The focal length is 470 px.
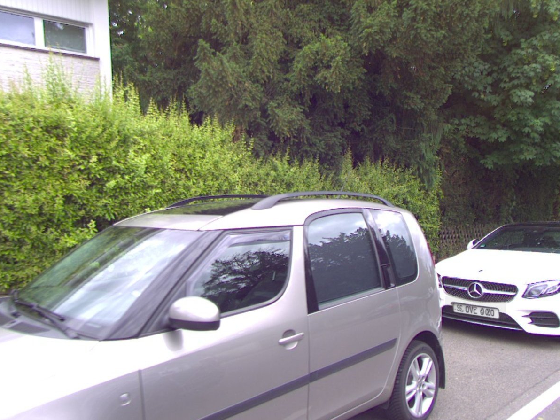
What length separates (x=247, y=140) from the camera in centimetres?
718

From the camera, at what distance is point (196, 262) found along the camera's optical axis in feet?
12.8

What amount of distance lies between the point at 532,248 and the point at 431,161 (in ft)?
13.5

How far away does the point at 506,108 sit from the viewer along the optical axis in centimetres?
1105

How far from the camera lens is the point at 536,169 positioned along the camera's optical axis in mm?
14845

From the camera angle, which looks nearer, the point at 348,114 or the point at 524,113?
the point at 348,114

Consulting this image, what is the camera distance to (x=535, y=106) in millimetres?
10698

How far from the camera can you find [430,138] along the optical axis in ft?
33.4

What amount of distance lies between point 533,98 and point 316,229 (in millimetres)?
8880

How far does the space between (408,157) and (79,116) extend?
6509mm

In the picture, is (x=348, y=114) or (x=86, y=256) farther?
(x=348, y=114)

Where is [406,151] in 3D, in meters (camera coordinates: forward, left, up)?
(9.45, -2.48, 1.11)

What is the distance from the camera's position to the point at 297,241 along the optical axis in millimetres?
2704

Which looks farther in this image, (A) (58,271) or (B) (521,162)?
(B) (521,162)

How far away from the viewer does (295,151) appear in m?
7.87

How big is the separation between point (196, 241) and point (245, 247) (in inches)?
37.8

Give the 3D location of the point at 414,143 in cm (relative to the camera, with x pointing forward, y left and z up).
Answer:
(937, -263, 124)

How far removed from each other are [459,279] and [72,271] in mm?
5023

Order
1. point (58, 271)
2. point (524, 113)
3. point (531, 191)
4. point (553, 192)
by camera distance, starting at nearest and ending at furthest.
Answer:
1. point (58, 271)
2. point (524, 113)
3. point (531, 191)
4. point (553, 192)

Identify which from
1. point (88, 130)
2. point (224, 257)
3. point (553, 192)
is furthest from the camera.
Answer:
point (553, 192)

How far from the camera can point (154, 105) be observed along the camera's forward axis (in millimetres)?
5899

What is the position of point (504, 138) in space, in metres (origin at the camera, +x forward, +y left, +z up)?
(12.13, -5.62, 1.72)

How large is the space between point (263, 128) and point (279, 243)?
15.7ft
